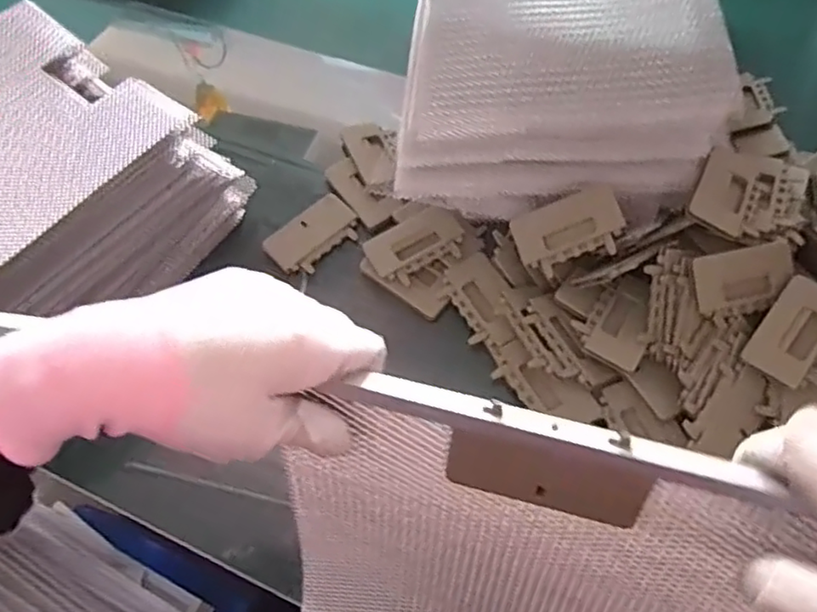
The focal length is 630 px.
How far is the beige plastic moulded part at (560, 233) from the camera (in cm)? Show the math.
Opposite edges: (518, 253), (622, 211)
Real span: about 9.2 cm
Apparent span = sqrt((622 - 518)^2 + (253 - 211)^2) = 112 px
Distance from the camera = focal length * real span / apparent span = 630 * 9.2 / 112 = 51.8 cm
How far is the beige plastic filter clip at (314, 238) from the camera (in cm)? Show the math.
Opposite edges: (276, 265), (349, 207)
Real span: about 8.7 cm
Apparent span = sqrt((349 - 276)^2 + (265 - 207)^2) = 93 px
Distance from the camera = focal length * real span / apparent span = 630 * 8.7 / 93 = 58.9 cm
